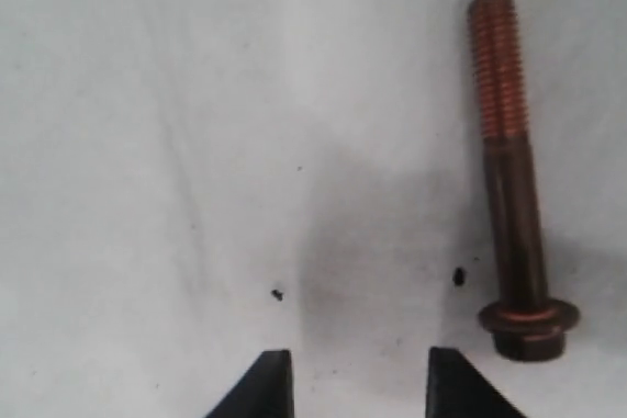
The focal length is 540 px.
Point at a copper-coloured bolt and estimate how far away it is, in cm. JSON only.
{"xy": [528, 323], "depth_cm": 12.4}
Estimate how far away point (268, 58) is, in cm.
12.7
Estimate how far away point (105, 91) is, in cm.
13.4
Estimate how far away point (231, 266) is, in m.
0.142
